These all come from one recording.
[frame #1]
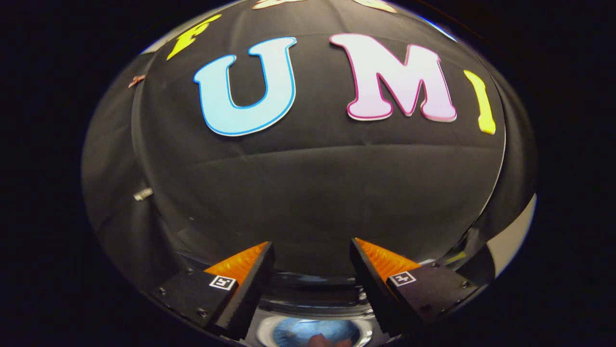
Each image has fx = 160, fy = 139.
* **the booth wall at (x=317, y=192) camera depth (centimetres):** 41.0
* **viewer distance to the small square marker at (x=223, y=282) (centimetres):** 6.0
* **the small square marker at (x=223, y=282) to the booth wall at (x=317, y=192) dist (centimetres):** 35.7
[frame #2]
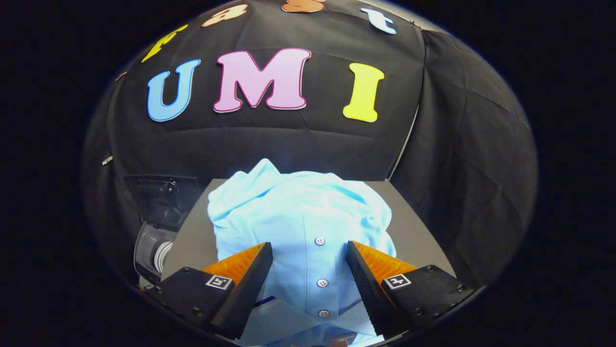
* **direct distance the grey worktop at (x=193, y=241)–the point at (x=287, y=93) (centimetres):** 55.4
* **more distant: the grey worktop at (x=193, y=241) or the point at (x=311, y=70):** point at (x=311, y=70)
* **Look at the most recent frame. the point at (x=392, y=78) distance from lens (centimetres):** 46.2
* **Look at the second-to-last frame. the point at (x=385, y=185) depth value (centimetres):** 38.6
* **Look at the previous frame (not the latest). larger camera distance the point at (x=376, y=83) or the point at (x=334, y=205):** point at (x=334, y=205)
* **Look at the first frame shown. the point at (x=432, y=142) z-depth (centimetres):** 31.9
